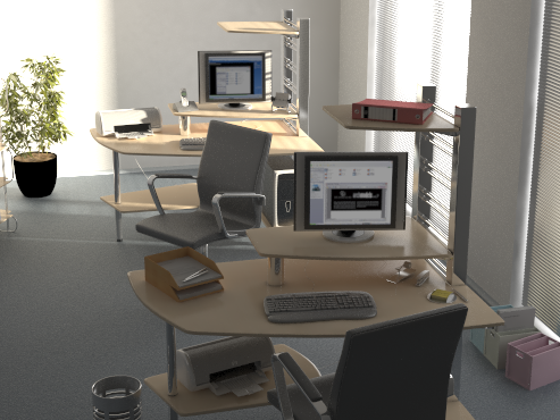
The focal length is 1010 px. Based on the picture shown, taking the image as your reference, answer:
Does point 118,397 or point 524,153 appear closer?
point 118,397

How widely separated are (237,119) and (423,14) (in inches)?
86.4

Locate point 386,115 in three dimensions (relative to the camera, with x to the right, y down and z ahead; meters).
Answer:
(0.47, -0.42, 4.41)

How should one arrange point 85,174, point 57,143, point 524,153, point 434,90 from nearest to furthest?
point 434,90
point 524,153
point 57,143
point 85,174

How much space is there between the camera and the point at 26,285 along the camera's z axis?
6491 millimetres

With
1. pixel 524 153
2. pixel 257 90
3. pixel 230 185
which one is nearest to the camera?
pixel 524 153

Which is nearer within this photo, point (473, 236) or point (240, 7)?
point (473, 236)

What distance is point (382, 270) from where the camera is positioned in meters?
4.74

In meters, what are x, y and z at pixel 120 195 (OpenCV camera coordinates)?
(-1.12, -0.10, 7.31)

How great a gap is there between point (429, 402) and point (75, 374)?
2287 mm

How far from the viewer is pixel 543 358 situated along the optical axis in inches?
201

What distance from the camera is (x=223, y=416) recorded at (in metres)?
4.94

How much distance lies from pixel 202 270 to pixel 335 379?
3.92 ft

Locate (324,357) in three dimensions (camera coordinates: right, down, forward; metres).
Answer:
(0.24, 0.80, 5.51)

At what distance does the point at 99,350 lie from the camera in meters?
5.63

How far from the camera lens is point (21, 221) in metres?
7.64

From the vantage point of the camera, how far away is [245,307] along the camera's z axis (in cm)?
436

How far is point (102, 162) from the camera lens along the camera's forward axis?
28.8 feet

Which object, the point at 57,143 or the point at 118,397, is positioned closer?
the point at 118,397

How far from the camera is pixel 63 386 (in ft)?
17.2

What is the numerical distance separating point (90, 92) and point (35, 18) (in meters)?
0.74

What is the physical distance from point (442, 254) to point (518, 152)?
1.43 meters

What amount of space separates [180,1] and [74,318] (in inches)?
136
